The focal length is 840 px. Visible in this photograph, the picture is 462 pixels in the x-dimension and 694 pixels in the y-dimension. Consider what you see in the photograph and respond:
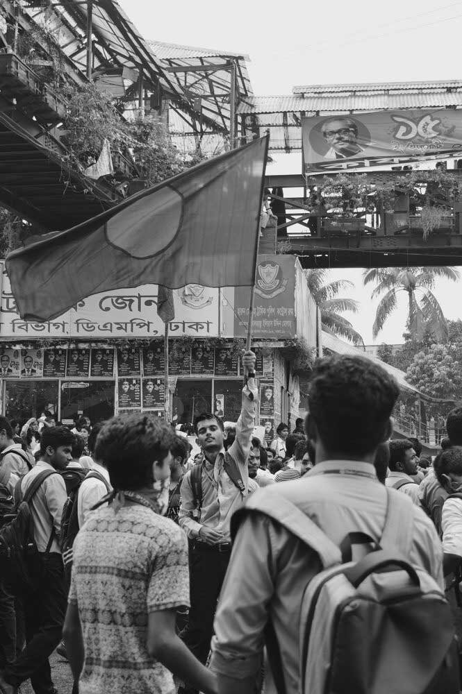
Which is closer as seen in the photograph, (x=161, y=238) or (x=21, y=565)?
(x=21, y=565)

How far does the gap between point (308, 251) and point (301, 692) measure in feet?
83.8

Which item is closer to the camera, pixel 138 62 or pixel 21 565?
pixel 21 565

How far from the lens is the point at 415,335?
47.0 metres

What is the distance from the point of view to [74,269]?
274 inches

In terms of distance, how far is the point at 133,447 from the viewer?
2.98 m

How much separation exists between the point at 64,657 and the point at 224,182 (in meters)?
4.37

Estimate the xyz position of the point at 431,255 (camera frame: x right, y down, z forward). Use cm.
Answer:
(631, -287, 2647)

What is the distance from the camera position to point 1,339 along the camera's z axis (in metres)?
19.9

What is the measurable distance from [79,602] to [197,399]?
1717 centimetres

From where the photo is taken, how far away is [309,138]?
25828 millimetres

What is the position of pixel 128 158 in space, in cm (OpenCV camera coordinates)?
(-223, -412, 1841)

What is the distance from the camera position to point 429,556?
84.2 inches

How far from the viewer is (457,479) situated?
484 centimetres

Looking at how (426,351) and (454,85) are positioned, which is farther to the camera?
(426,351)

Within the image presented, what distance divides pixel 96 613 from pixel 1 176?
51.6ft

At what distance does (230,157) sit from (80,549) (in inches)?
183

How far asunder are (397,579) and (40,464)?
4.58 m

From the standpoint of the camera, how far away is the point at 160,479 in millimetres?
3072

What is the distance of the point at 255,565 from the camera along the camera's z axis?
2.03 metres

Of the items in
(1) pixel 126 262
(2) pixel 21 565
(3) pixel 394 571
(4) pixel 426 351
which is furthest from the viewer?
(4) pixel 426 351

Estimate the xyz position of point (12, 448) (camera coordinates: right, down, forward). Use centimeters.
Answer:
(-187, 87, 721)

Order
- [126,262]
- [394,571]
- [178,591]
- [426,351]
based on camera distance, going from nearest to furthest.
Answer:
[394,571]
[178,591]
[126,262]
[426,351]
